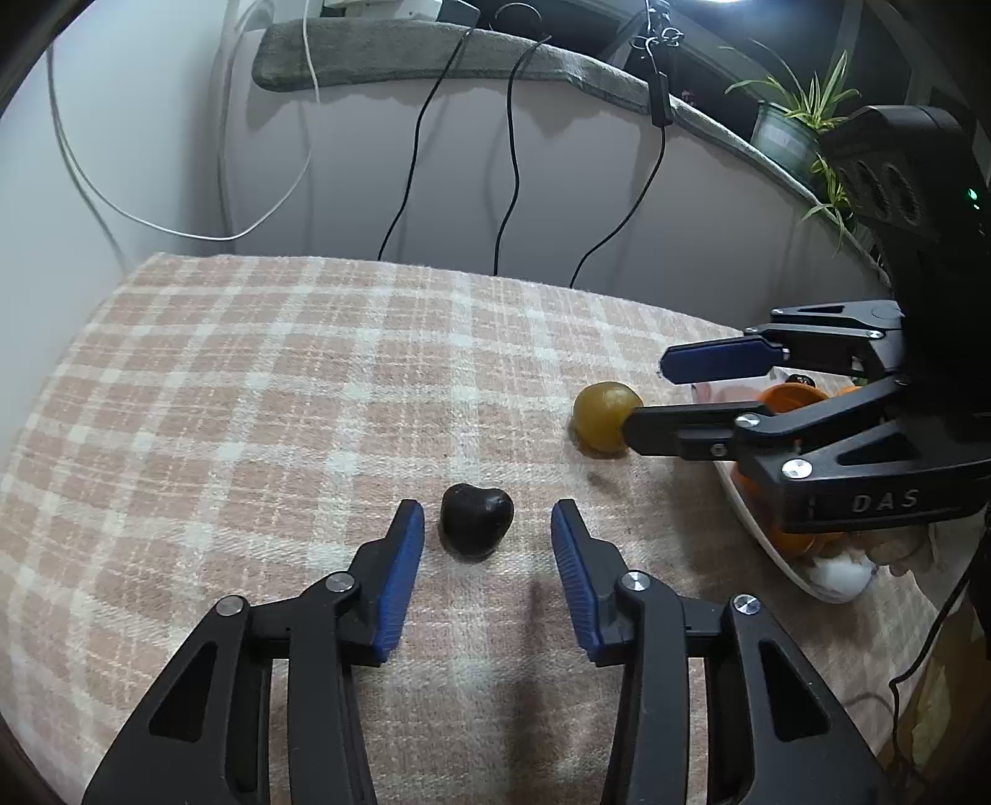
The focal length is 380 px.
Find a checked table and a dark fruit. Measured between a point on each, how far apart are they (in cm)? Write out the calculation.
Checked table: at (261, 384), depth ≈ 15.0 cm
Dark fruit: at (477, 519), depth ≈ 12.0 cm
Offset across the image ≈ 11.0 cm
Depth offset = 15.0 - 12.0 = 3.0 cm
Straight-line distance = sqrt(offset across the image^2 + depth offset^2) = sqrt(11.0^2 + 3.0^2) = 11.4 cm
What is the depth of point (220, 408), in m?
0.136
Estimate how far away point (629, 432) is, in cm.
13.0
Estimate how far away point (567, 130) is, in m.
0.313
